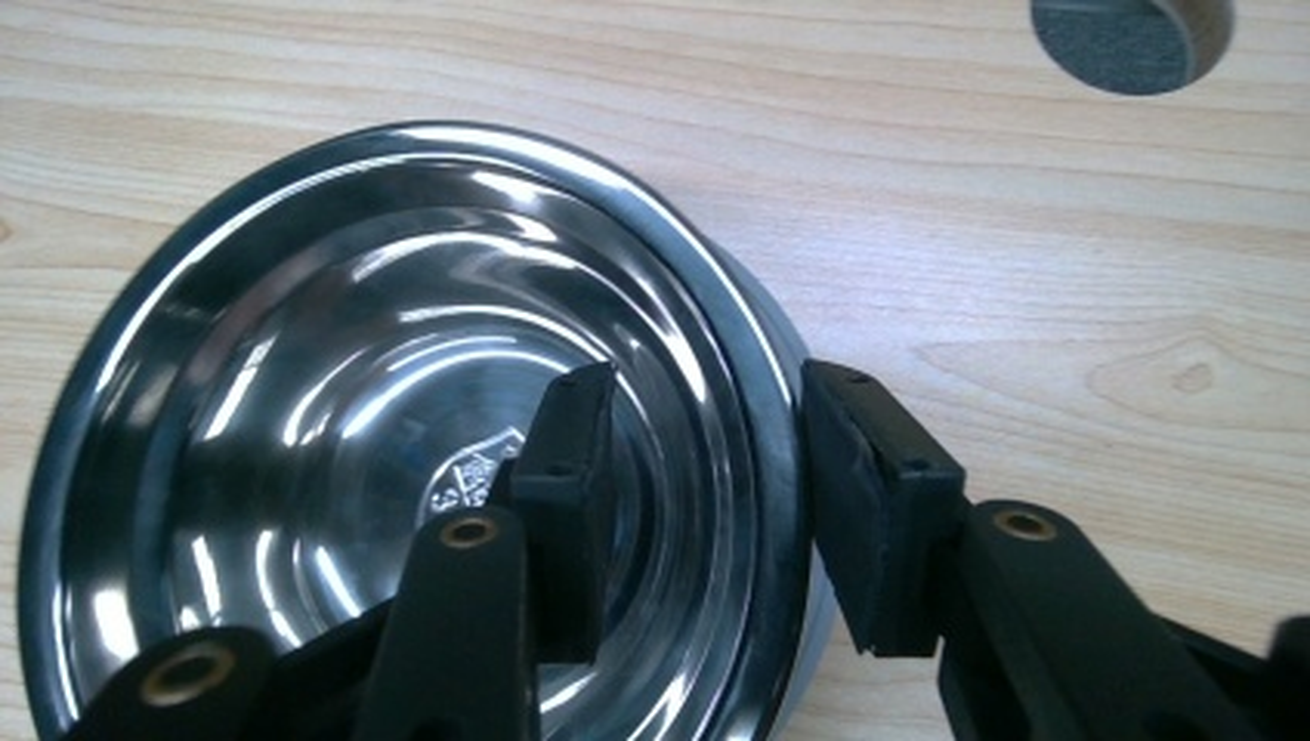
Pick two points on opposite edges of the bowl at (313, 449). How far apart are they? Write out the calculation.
Actual span ≈ 11.2 cm
Edge pixels: (50, 430), (795, 430)
Apparent span = 795 − 50 = 745 px
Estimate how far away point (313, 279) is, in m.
0.13
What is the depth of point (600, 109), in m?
0.18
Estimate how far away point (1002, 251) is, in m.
0.17
